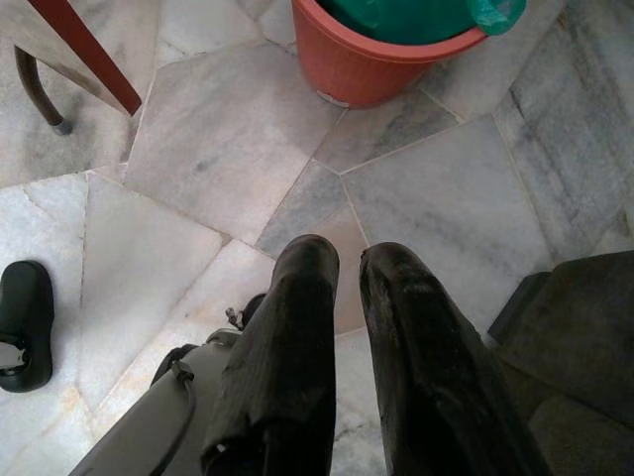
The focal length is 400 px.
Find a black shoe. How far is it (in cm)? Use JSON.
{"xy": [25, 321], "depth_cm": 57.5}
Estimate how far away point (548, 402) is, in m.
0.427
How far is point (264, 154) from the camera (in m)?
0.639
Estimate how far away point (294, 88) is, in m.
0.645
